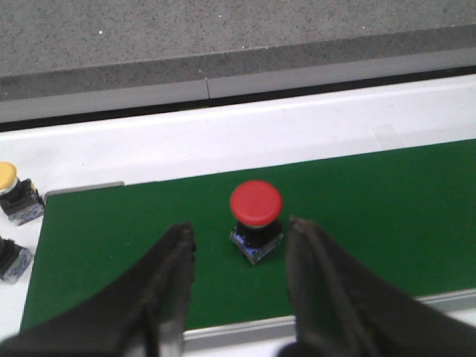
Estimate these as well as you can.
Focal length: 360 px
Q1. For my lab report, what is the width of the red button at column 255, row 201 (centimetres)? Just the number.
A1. 4.0

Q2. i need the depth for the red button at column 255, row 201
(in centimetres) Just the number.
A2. 28.2

